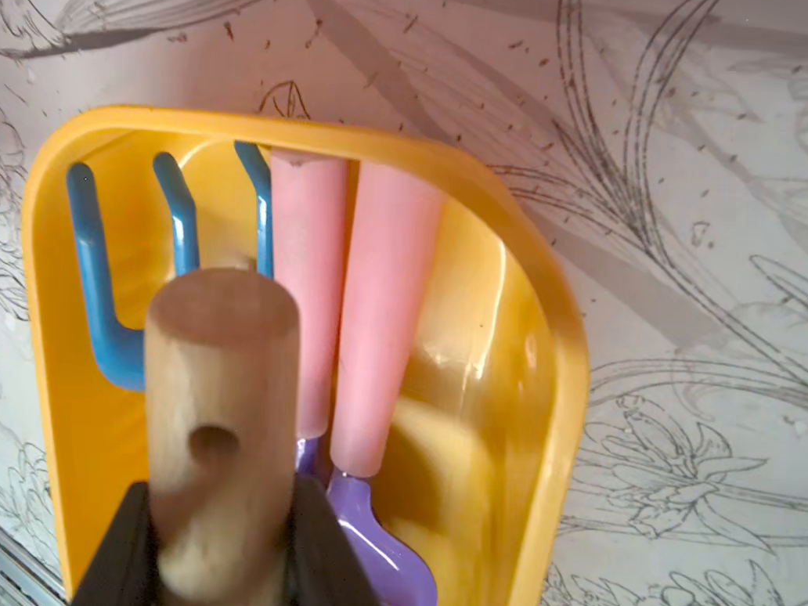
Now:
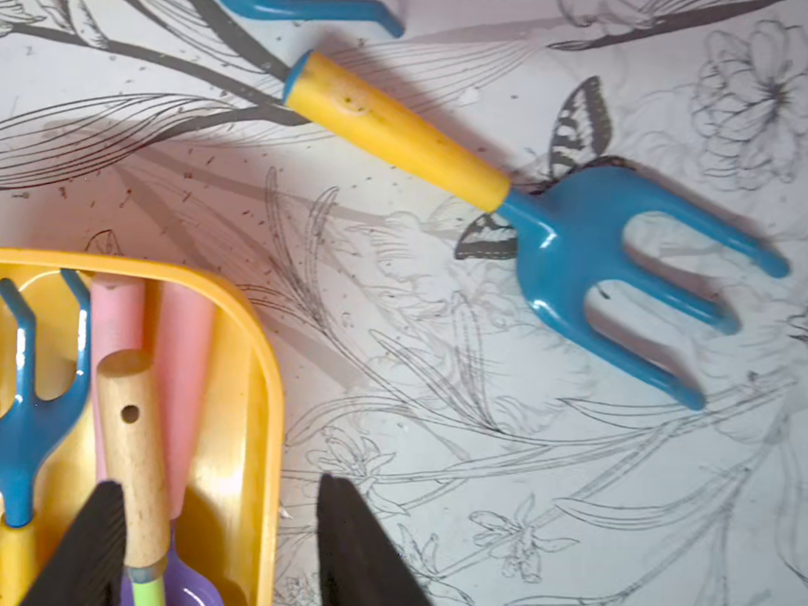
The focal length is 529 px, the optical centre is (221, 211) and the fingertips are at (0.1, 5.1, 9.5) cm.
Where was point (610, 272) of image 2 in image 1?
out of view
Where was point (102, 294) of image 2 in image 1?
[286, 173]
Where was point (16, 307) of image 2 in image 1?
[172, 190]
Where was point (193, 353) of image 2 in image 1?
[403, 261]
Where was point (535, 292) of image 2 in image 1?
out of view
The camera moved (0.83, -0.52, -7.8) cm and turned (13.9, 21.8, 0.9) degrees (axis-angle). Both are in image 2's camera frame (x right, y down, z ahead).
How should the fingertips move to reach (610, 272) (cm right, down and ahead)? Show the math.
Same point in image 1: out of view, so can't triangulate
Depth: about 22.4 cm
Right of the camera: about 16.5 cm
Down from the camera: about 2.4 cm
Offset = (right, down, depth) - fingertips = (16.5, 2.4, 22.4) - (0.1, 5.1, 9.5) = (16.4, -2.7, 12.9) cm
Would the fingertips close on that exact spot? no
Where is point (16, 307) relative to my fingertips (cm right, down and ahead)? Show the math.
Same point in image 1: (172, 190)
Lens distortion: small
Corrected for the turn = (172, 190) rotated by (-13.9, -21.8, -0.9) degrees = (-54, 330)
Parallax in x = -54 - 16 = -70 px
Pixels from centre = -54 - 221 = -275 px
Depth = (focal length * move right - pixels from centre * move ahead) / parallax = (529 * 0.83 - (-275) * (-7.8)) / (-70) = (439.07 - 2145) / (-70) = -1705.93 / (-70) = 24.4 cm
Right of the camera: about -9.4 cm
Down from the camera: about 4.1 cm
Offset = (right, down, depth) - fingertips = (-9.4, 4.1, 24.4) - (0.1, 5.1, 9.5) = (-9.5, -1.0, 14.9) cm
Would the fingertips close on that exact spot? no
